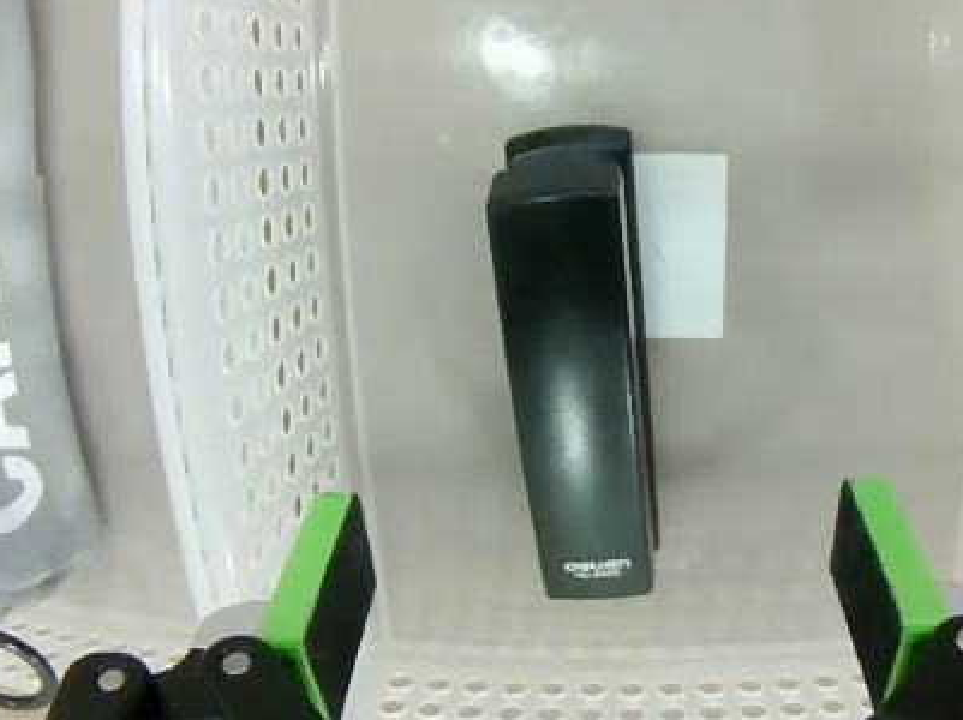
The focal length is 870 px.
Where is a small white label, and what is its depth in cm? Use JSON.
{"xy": [683, 246], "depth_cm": 23.3}
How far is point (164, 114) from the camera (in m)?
0.159
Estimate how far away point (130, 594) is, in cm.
26.2
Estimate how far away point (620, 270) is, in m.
0.179
